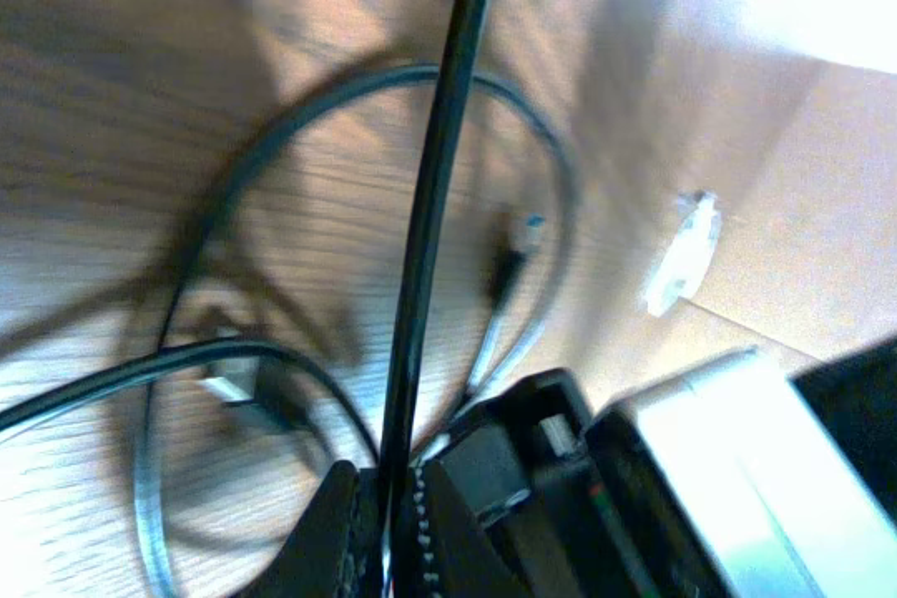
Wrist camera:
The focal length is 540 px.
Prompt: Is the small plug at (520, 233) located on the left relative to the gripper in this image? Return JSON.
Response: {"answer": false}

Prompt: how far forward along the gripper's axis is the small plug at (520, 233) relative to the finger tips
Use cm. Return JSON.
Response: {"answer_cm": 14.0}

